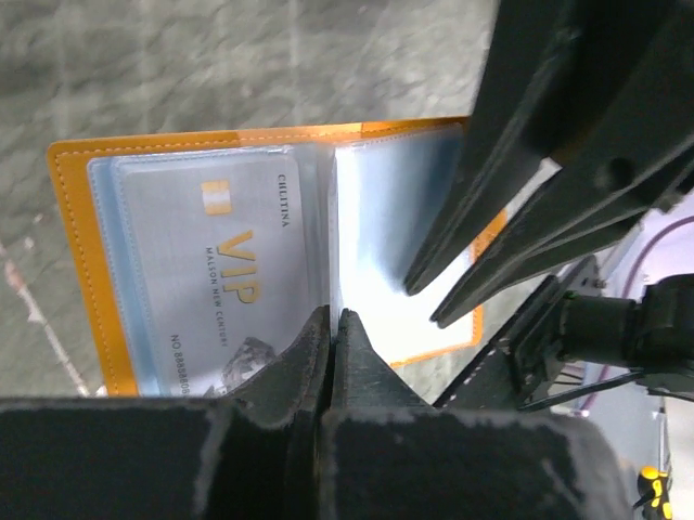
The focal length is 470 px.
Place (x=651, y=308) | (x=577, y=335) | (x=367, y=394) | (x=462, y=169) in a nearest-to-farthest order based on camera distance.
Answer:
(x=367, y=394)
(x=462, y=169)
(x=651, y=308)
(x=577, y=335)

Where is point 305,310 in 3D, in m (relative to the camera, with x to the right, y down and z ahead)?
(-0.015, 0.018, 0.172)

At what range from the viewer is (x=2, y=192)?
0.16 meters

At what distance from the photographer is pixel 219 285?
15.9 cm

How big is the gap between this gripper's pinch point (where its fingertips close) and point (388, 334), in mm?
46

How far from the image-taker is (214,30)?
20.7 cm

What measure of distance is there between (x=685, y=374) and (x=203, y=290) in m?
0.36

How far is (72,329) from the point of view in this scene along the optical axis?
0.564 ft

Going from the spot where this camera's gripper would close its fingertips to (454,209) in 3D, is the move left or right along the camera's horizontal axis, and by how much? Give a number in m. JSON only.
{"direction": "right", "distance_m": 0.038}

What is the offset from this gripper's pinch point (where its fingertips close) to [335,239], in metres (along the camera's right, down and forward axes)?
(-0.002, -0.025, 0.017)

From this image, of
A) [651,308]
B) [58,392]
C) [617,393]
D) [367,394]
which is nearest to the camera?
[367,394]

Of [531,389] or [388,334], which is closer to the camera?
[388,334]

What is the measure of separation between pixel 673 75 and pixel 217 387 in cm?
16.1

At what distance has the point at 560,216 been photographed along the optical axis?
13.1cm

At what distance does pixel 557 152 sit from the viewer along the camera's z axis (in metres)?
0.16

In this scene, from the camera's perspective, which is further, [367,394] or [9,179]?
[9,179]

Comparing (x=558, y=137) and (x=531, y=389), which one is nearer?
(x=558, y=137)

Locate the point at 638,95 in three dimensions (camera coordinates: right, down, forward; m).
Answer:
(0.067, -0.038, 0.106)

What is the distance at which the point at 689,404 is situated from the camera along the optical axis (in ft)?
2.87

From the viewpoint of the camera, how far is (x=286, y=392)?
0.268 feet

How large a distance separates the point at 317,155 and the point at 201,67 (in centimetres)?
8.2

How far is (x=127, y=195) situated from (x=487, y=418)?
139mm

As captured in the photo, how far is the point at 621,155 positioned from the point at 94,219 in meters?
0.15

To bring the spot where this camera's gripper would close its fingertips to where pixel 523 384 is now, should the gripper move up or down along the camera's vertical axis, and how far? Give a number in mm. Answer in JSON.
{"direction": "down", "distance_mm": 87}

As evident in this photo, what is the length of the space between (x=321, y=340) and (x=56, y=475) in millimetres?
82

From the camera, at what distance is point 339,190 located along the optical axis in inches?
6.59

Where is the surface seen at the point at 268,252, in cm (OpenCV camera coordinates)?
(-2.7, -0.2, 16.1)
